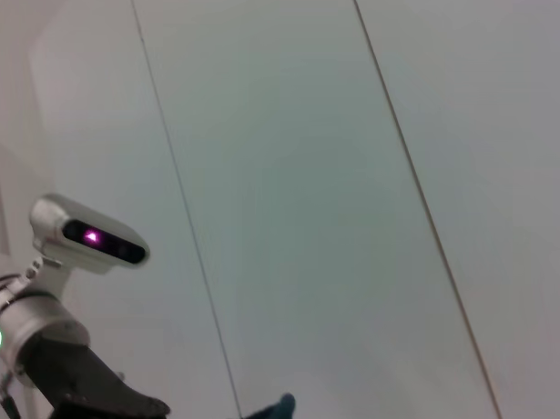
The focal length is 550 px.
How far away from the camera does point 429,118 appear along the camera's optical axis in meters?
0.526

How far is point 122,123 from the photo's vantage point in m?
0.924

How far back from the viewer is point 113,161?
37.56 inches

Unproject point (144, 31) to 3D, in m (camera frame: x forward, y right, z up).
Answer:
(0.862, -0.209, 0.276)

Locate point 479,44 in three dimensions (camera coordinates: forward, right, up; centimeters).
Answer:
(49.5, 17.8, 14.7)

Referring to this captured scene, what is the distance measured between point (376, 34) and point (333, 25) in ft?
0.188

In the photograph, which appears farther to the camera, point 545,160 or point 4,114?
point 4,114

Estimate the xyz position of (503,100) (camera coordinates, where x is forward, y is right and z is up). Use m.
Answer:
(0.482, 0.194, 0.095)

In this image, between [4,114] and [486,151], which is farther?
[4,114]

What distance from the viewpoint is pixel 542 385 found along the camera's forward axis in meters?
0.470

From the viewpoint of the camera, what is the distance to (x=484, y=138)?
1.617 feet

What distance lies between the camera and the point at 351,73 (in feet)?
1.917

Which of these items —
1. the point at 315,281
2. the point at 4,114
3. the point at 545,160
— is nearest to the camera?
the point at 545,160

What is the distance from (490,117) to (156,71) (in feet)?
1.739

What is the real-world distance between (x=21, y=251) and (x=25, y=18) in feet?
1.695

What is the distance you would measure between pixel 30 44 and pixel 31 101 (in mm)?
119

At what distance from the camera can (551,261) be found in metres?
0.460

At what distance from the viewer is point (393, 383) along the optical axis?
0.566 meters

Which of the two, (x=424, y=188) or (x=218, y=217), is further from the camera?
(x=218, y=217)

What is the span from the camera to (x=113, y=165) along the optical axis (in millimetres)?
955

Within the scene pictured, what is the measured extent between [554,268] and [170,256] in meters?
0.550

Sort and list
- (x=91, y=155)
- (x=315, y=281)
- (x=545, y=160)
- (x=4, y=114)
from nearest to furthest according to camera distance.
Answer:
(x=545, y=160) < (x=315, y=281) < (x=91, y=155) < (x=4, y=114)

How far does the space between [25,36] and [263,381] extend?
933 millimetres
